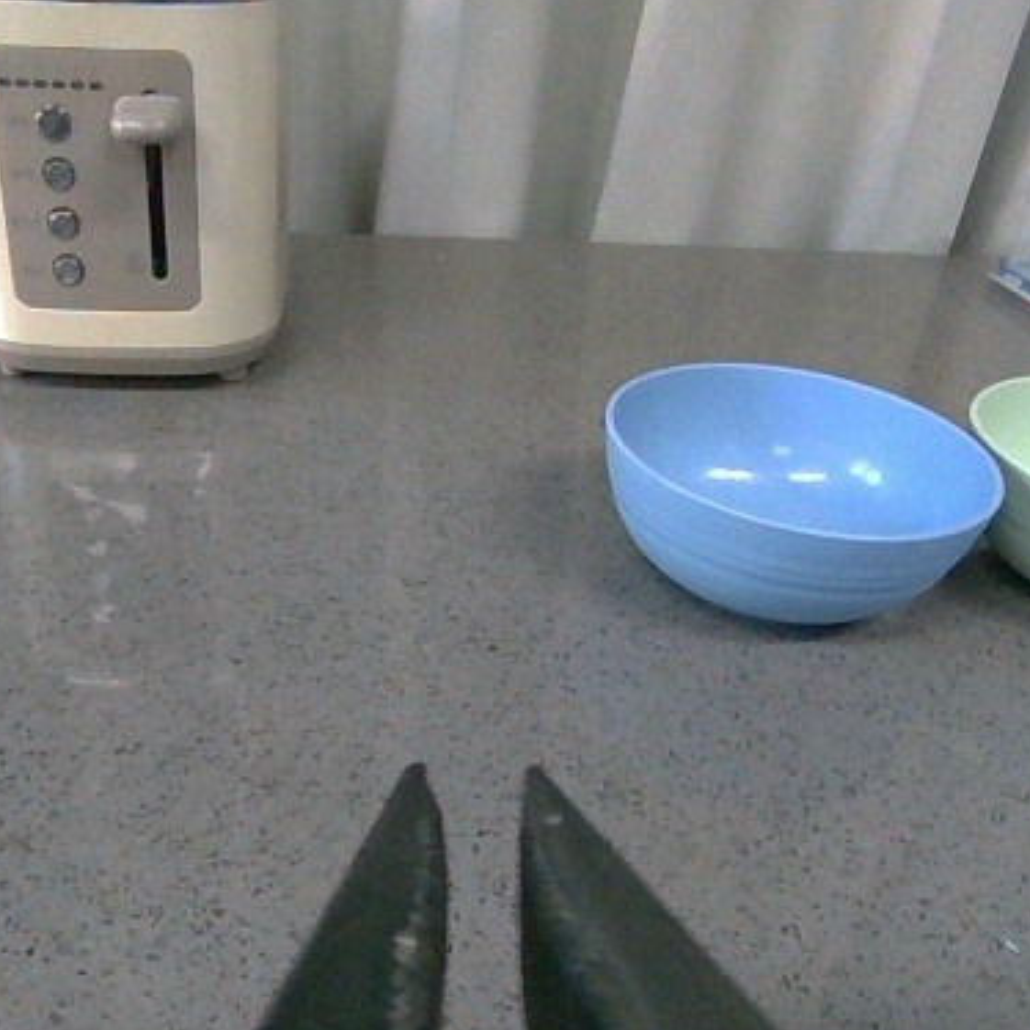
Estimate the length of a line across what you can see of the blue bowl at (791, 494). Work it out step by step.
Actual size ~ 11.9 cm
Opposite edges: (609, 469), (985, 523)
Size in the image = sqrt((985 - 609)**2 + (523 - 469)**2) = 380 px
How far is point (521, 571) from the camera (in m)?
0.414
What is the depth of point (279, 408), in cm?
53.2
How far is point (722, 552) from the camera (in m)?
0.355
